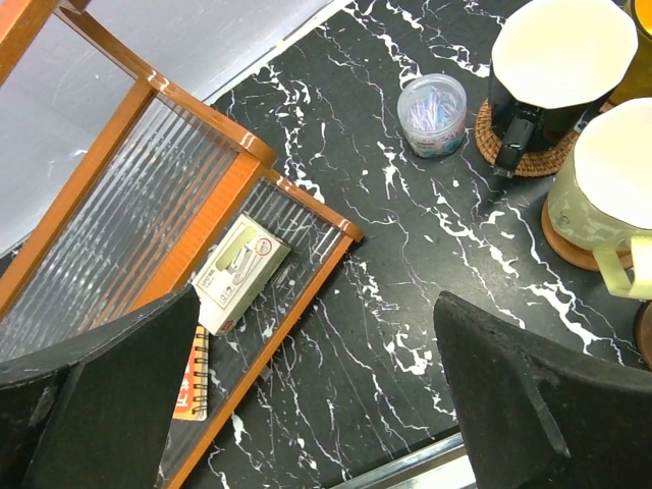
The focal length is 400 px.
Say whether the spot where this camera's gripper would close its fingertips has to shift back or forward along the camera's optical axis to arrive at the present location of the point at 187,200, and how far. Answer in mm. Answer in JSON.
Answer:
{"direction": "forward", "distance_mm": 138}

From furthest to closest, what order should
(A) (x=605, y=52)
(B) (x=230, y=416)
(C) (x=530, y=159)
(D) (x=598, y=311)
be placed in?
(B) (x=230, y=416) → (C) (x=530, y=159) → (D) (x=598, y=311) → (A) (x=605, y=52)

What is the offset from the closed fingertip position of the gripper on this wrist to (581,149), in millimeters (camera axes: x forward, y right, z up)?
(94, 163, 79)

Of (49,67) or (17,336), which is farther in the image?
(49,67)

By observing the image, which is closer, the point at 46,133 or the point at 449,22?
the point at 449,22

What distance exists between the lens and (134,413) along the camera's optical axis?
10.0 centimetres

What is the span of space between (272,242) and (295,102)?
0.594ft

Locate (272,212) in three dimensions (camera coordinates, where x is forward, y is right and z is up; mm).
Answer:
(437, -50, 38)

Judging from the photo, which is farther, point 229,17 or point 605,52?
point 229,17

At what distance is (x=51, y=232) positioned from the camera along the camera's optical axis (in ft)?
1.029

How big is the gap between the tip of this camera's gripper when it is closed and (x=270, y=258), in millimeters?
236

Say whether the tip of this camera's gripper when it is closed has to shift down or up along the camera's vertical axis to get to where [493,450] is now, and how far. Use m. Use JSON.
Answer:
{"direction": "down", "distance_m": 0.031}

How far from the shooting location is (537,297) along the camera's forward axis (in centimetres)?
34.0

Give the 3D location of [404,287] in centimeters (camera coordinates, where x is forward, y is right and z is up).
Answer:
(37.8, 8.2, -3.8)

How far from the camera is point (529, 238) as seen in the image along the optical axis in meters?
0.352

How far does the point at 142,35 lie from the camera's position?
0.423 m

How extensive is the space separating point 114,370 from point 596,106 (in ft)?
1.019

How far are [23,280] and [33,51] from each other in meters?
0.239

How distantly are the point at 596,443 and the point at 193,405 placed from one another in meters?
0.404

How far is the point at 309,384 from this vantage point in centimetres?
38.7

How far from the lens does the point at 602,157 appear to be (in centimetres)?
24.2

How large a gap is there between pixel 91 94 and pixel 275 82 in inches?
8.30

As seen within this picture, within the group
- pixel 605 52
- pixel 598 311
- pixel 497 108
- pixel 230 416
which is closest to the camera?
pixel 605 52

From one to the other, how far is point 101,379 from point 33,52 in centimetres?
44.9

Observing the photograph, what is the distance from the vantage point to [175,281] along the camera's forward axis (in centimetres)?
26.9

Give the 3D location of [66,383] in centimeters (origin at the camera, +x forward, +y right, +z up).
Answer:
(7.3, -4.7, -2.5)

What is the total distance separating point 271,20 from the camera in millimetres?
476
